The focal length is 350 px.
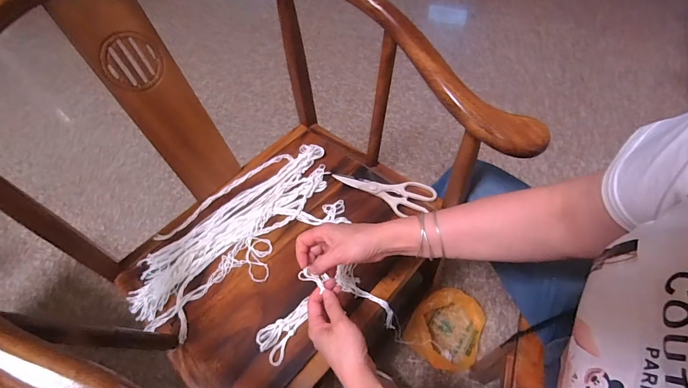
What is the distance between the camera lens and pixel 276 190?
721 mm

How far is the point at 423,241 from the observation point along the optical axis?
43.8 cm

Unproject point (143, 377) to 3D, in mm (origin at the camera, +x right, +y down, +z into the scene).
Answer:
(-547, 499, 964)

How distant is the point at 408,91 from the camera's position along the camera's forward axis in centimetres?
152.1

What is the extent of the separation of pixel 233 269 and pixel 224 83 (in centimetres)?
125.8

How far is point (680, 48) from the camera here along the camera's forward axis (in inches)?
63.73

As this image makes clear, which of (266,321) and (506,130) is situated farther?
(266,321)

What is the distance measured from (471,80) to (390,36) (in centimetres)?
113.1

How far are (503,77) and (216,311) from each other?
1.455m

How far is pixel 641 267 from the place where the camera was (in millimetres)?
236

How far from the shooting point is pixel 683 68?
156.2cm

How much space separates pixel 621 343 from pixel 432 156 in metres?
1.124

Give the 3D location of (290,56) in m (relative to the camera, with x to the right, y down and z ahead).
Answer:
(-0.104, -0.269, 0.691)

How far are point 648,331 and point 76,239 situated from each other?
0.693 m

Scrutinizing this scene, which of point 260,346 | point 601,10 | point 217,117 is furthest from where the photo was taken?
point 601,10

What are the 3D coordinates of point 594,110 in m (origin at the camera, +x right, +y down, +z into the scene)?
(0.974, -0.324, 1.376)

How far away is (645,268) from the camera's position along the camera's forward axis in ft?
0.768

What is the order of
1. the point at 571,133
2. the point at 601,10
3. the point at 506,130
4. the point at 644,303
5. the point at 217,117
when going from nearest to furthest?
the point at 644,303
the point at 506,130
the point at 571,133
the point at 217,117
the point at 601,10

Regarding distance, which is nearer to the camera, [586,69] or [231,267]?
[231,267]

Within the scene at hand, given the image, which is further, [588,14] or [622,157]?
[588,14]

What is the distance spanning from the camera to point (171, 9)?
1.948 m

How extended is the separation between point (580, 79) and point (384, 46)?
1341 millimetres

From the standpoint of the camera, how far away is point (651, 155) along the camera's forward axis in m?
0.278
